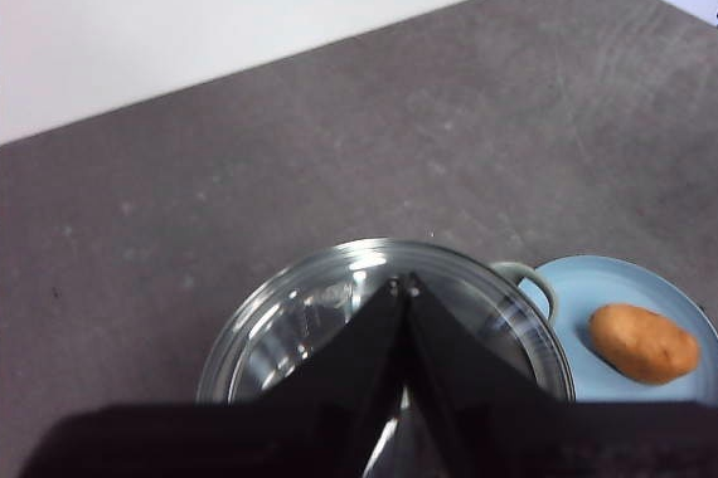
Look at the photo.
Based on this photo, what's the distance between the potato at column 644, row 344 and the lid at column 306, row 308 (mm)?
Straight line: 290 mm.
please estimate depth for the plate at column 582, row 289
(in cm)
Estimated at 59.4 cm.
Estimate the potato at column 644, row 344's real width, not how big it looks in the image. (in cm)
The potato at column 644, row 344: about 6.4 cm.
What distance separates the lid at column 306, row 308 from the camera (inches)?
About 17.7 in from the camera.
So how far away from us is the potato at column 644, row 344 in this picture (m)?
0.495 m from the camera.
